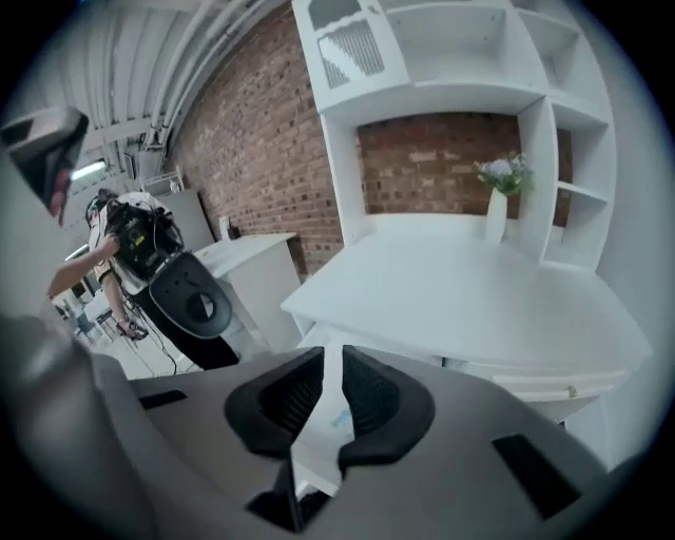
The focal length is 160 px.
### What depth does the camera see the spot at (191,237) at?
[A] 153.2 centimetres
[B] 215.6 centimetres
A

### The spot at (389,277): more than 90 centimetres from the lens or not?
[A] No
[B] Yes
A

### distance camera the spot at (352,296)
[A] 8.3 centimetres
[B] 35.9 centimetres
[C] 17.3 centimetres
B

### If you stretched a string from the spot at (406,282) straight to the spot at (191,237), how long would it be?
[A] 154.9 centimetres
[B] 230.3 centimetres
B

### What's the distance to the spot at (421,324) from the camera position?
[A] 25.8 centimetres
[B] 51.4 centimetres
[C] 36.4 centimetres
A

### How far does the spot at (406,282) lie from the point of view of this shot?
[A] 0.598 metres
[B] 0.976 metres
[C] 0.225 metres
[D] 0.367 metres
D

